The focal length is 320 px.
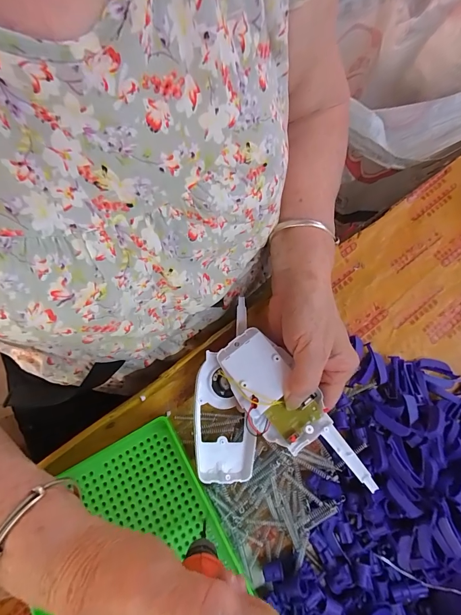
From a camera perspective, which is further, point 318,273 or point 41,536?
point 318,273

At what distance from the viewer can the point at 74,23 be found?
14.5 cm

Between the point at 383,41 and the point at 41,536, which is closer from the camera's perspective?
the point at 41,536

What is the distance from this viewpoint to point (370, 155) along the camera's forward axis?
1.521 ft

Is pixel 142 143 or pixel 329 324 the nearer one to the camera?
pixel 142 143

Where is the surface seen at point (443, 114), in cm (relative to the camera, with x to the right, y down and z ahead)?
(29.2, -26.5, 44.4)

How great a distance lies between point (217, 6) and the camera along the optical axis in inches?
6.35

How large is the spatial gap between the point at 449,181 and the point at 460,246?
8.9cm

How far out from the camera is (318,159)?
31.4cm

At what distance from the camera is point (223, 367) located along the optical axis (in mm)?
295

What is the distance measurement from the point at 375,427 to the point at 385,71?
2.056 feet

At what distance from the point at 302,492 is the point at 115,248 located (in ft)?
0.852

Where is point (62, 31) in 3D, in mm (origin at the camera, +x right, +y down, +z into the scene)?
(-75, -124, 145)

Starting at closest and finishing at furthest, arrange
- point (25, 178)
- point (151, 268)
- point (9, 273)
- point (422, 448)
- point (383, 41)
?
point (25, 178) < point (9, 273) < point (151, 268) < point (422, 448) < point (383, 41)

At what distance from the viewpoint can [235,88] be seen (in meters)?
0.187

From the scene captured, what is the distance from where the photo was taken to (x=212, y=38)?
165 millimetres

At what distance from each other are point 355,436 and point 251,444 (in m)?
0.100

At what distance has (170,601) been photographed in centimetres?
12.8

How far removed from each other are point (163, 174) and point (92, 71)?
2.37 inches

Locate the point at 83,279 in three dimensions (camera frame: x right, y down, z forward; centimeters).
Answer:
(-8.9, -1.7, 19.6)

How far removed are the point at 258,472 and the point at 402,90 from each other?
66.5 cm

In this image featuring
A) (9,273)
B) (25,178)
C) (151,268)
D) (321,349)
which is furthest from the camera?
(321,349)

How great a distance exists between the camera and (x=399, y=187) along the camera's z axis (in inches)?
21.78
